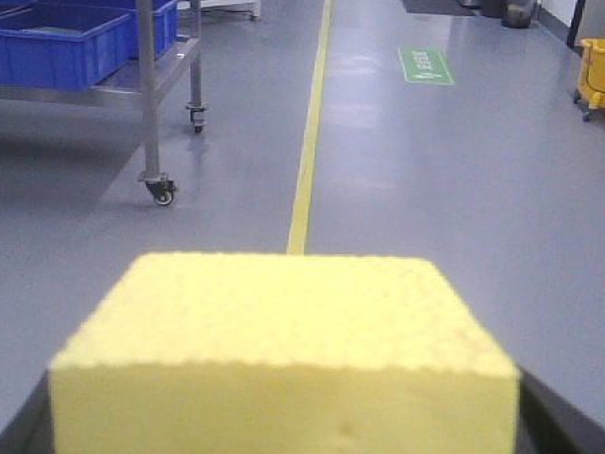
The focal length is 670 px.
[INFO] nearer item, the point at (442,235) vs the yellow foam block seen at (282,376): the yellow foam block seen at (282,376)
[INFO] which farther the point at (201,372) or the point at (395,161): the point at (395,161)
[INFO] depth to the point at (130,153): 2.55 meters
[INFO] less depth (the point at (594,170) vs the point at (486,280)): the point at (486,280)
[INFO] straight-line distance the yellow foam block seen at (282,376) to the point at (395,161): 2.58 meters
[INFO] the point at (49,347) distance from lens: 1.56 meters
